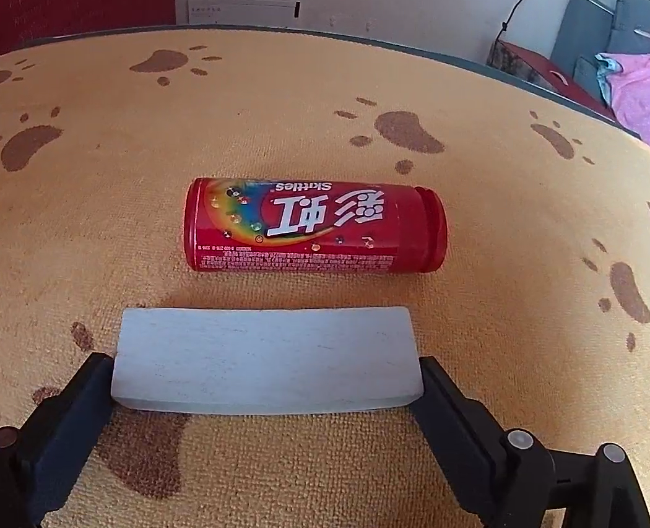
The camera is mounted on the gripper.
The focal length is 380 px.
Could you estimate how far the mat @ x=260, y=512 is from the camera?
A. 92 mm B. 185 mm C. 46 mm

A. 92 mm

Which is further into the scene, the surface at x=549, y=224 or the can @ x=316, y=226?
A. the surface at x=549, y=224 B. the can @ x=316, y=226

A. the surface at x=549, y=224

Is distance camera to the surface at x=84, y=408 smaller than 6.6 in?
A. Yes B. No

A. Yes

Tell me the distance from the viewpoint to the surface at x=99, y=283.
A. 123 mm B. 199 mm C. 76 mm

A. 123 mm

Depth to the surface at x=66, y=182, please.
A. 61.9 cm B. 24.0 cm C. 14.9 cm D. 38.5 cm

C. 14.9 cm

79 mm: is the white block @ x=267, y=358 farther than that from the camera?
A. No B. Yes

B. Yes

